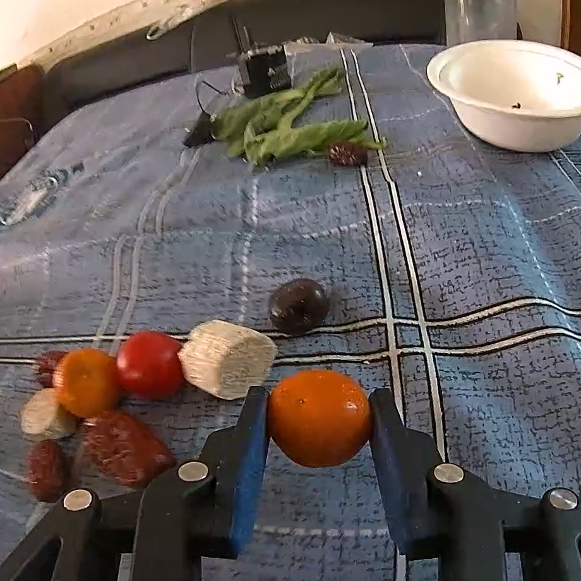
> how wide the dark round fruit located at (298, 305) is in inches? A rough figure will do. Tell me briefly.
Just about 1 inch.
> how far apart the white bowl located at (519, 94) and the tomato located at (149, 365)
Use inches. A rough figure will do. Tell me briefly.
About 14 inches apart.
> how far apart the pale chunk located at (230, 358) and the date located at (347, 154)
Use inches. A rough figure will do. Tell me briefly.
7 inches
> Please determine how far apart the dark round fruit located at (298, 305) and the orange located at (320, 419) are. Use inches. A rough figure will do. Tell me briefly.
Estimated: 3 inches.
